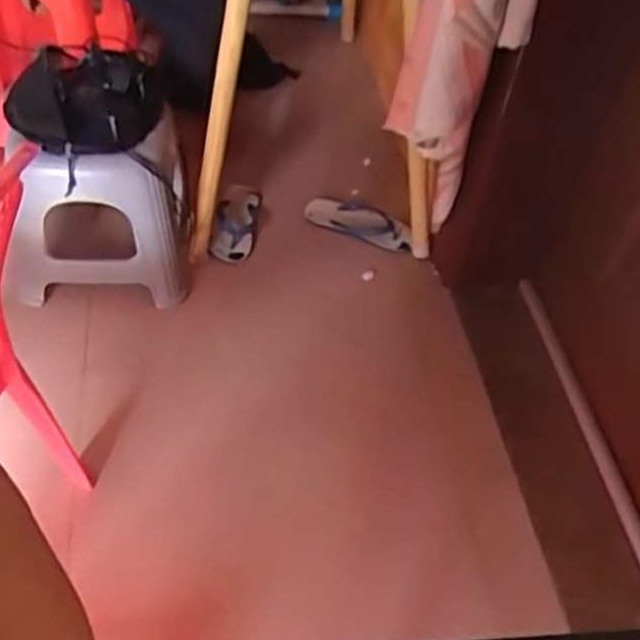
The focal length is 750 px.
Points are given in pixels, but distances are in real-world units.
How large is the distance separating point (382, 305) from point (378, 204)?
292mm

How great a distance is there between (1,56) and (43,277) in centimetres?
62.5

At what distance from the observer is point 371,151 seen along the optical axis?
169.9 centimetres

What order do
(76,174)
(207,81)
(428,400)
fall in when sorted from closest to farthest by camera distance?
(76,174) < (207,81) < (428,400)

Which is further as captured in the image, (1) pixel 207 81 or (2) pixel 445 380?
(2) pixel 445 380

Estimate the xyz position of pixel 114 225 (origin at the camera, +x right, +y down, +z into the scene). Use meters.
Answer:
(-0.339, -0.157, 1.235)

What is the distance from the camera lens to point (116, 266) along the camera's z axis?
1.28m

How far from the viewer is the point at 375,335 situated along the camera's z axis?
152.0 centimetres

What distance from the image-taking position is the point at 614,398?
1357mm

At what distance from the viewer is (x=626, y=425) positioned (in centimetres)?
135.6

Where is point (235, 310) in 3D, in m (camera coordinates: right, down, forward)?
(-0.171, -0.019, 1.504)

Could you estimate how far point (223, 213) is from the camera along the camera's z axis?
1.51m

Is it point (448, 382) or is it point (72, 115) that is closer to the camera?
point (72, 115)

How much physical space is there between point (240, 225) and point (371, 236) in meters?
0.28

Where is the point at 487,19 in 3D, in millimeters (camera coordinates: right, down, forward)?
(232, -417, 1053)

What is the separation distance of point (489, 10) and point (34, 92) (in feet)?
2.27

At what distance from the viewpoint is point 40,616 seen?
1.024ft

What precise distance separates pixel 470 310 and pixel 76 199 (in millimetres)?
817

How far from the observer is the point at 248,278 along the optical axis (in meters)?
1.50

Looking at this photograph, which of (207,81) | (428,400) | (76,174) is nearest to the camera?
(76,174)

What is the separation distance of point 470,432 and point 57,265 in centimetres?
80.5

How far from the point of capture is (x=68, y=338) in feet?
4.49

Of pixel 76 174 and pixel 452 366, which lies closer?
pixel 76 174
